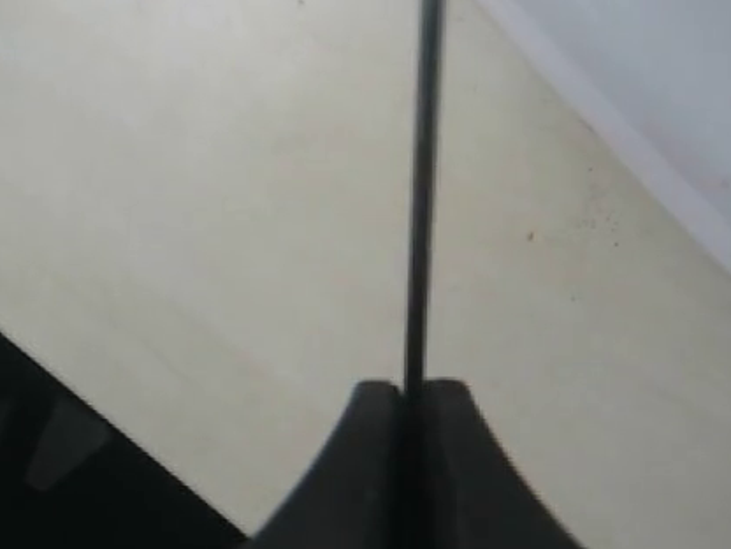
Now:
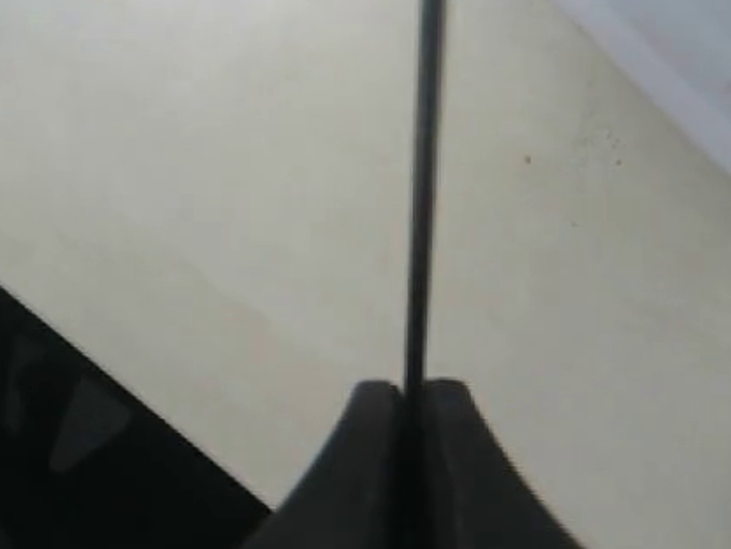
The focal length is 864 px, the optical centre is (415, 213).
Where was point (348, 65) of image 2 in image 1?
[356, 138]
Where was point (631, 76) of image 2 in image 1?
[632, 167]
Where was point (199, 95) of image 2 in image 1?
[205, 158]
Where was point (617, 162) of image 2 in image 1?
[617, 247]
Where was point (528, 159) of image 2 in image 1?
[531, 238]
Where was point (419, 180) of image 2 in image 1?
[424, 252]
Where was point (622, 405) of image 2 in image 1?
[619, 478]
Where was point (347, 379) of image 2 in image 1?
hidden
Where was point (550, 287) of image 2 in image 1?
[551, 362]
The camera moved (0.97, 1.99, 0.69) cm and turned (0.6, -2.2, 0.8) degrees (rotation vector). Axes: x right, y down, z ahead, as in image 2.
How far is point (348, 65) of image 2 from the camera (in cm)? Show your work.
Same point in image 1: (356, 138)
Lens distortion: small
Corrected for the turn = (356, 138) rotated by (-0.6, 2.2, -0.8) degrees = (388, 148)
Parallax in y = 148 − 65 = 83 px
Pixels from centre = 148 − 213 = -65 px
Depth = (focal length × move down − pixels from centre × move ahead) / parallax = (864 × 1.99 − (-65) × 0.69) / 83 = (1719.36 − (-44.85)) / 83 = 1764.21 / 83 = 21.3 cm
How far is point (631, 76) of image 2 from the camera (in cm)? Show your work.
Same point in image 1: (632, 167)
Lens distortion: small
Corrected for the turn = (632, 167) rotated by (-0.6, 2.2, -0.8) degrees = (667, 172)
Parallax in y = 172 − 76 = 96 px
Pixels from centre = 172 − 213 = -41 px
Depth = (focal length × move down − pixels from centre × move ahead) / parallax = (864 × 1.99 − (-41) × 0.69) / 96 = (1719.36 − (-28.29)) / 96 = 1747.65 / 96 = 18.2 cm
